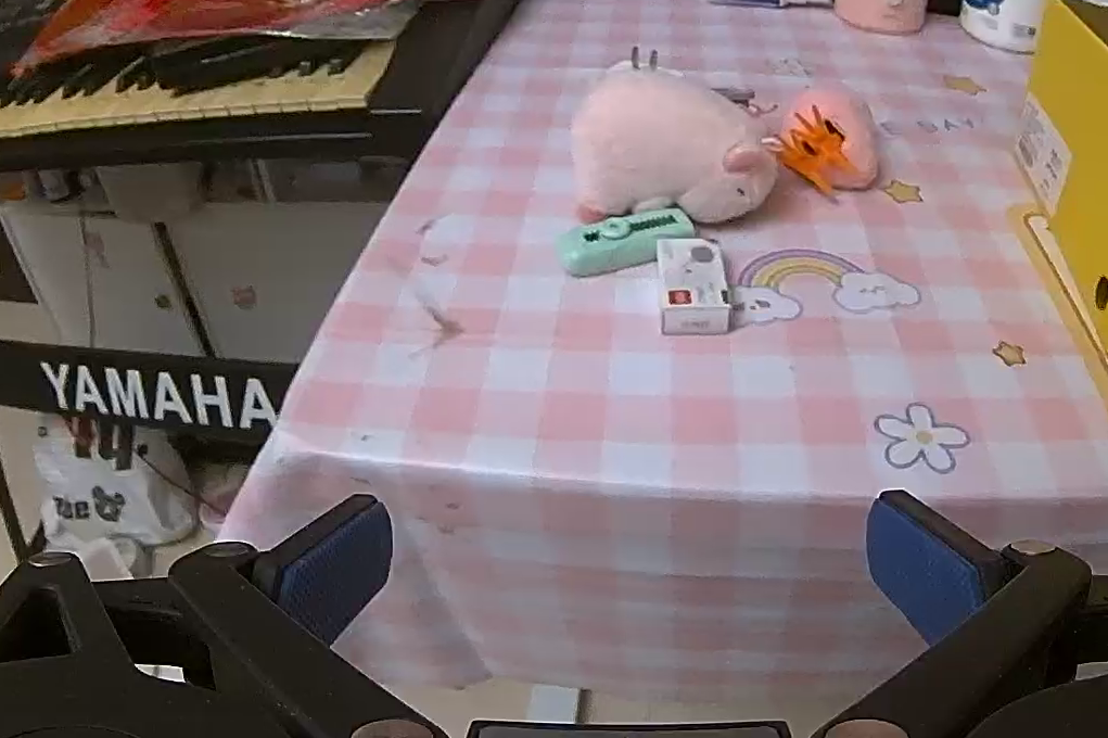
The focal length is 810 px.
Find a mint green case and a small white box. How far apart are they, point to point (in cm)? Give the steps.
Mint green case: at (625, 238), depth ≈ 40.4 cm
Small white box: at (692, 289), depth ≈ 37.3 cm
Difference across the image ≈ 4.1 cm
Depth difference = 40.4 - 37.3 = 3.1 cm
Total distance = √(difference across the image² + depth difference²) = √(4.1² + 3.1²) = 5.1 cm
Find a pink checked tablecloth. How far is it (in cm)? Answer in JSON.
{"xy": [587, 428], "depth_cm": 32.8}
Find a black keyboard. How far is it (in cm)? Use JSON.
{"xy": [121, 70], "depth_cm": 60.1}
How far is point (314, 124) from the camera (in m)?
0.55
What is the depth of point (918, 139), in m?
0.53
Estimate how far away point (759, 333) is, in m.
0.37
